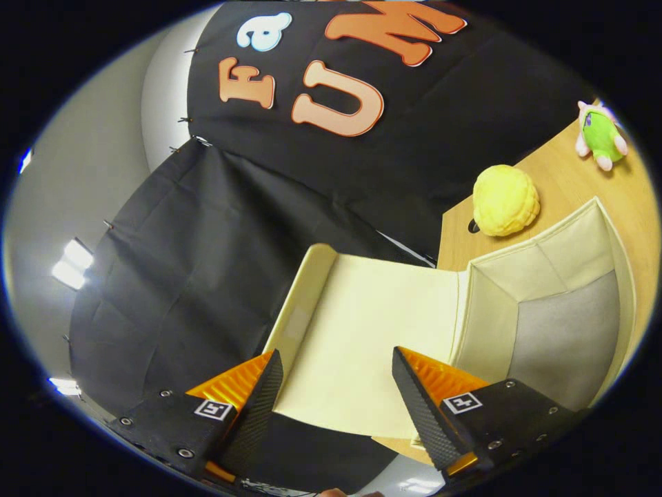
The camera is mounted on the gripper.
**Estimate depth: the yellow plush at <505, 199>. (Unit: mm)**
318 millimetres

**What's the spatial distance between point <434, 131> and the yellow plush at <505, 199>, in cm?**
38.9 centimetres

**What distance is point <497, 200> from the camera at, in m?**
0.335 metres

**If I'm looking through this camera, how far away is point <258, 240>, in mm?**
862 millimetres

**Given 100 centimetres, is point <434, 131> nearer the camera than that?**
Yes

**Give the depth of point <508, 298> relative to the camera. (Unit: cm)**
23.3 centimetres

